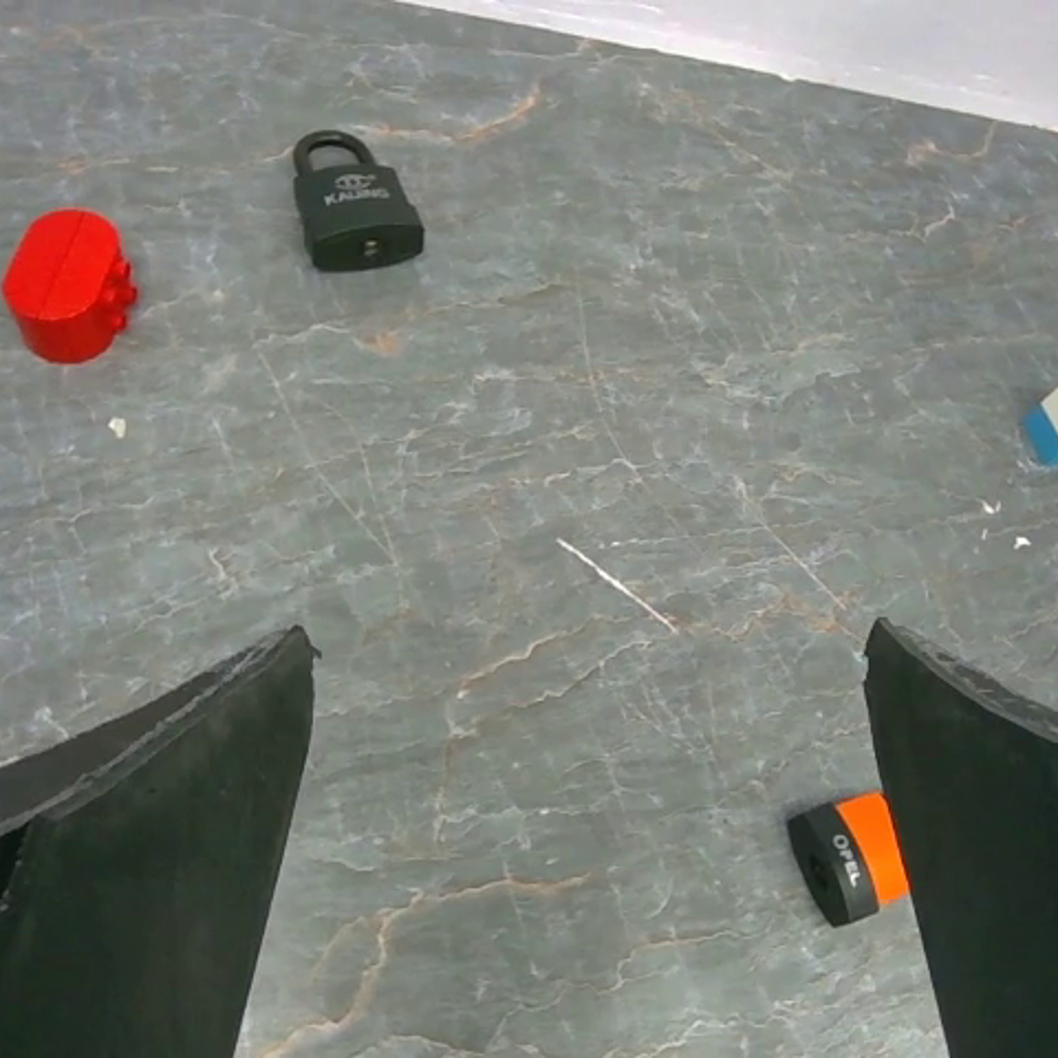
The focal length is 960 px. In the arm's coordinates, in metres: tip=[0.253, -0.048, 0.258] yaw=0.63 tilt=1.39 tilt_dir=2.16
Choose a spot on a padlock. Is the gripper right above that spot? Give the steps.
Padlock: pixel (364, 232)
Where the gripper would land: (449, 894)
Gap right in the picture ≈ -0.066 m
Gap up in the picture ≈ 0.300 m
Picture right, in the arm's axes = (cos(yaw), sin(yaw)) = (cos(0.63), sin(0.63)) = (0.808, 0.589)
Picture up, in the arm's axes = (-sin(yaw), cos(yaw)) = (-0.589, 0.808)
Move = gap right * picture right + gap up * picture up = -0.066 * (0.808, 0.589) + 0.300 * (-0.589, 0.808) = (-0.230, 0.204) m
Target = tip + move = (0.253, -0.048) + (-0.230, 0.204) = (0.023, 0.156) m
Distance to move = sqrt((-0.230)^2 + 0.204^2) = 0.307 m
Lined up (within 0.02 m)? 0.307 >= 0.02, so no
